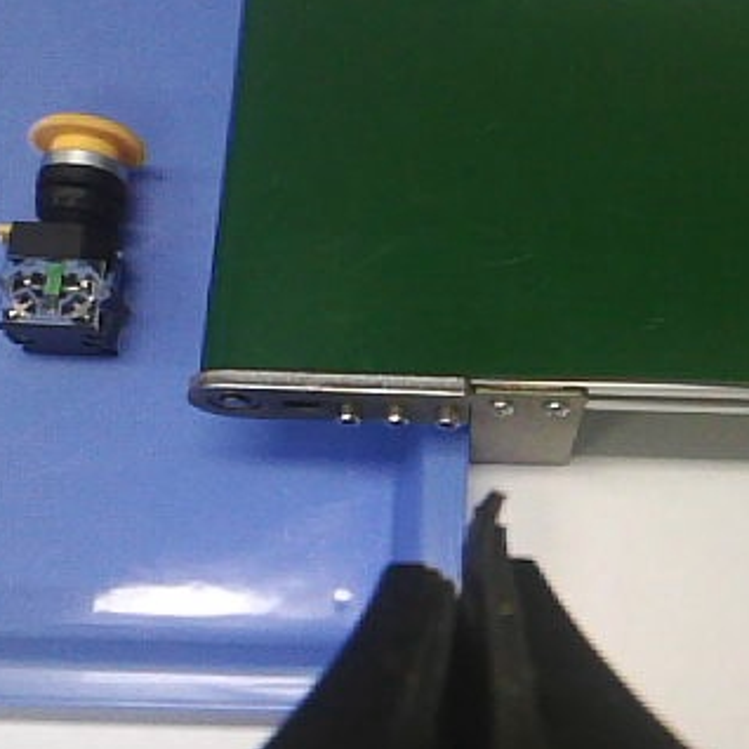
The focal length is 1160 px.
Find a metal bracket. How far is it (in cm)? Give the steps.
Location: (521, 422)
Edge pixels: (469, 422), (580, 422)
Size in the image = 580 - 469 = 111 px
Physical size ≈ 3.2 cm
Distance from the camera = focal length · physical size / size in the image = 1160 · 3.2 / 111 = 33.4 cm
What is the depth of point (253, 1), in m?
0.366
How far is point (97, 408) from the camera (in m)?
0.389
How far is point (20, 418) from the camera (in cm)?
38.8
